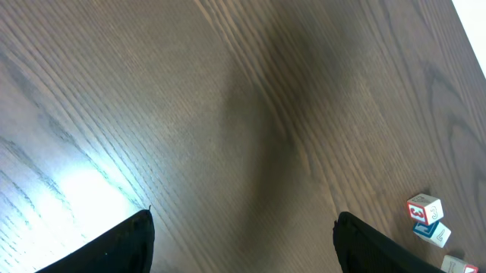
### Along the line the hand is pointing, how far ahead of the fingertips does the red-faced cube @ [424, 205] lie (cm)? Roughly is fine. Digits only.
20

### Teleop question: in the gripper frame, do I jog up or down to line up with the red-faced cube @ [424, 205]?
down

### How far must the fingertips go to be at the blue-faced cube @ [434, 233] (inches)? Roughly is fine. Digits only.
15

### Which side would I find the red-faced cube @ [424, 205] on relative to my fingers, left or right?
right

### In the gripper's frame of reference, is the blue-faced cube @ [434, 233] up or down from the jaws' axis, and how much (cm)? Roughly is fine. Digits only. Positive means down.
21

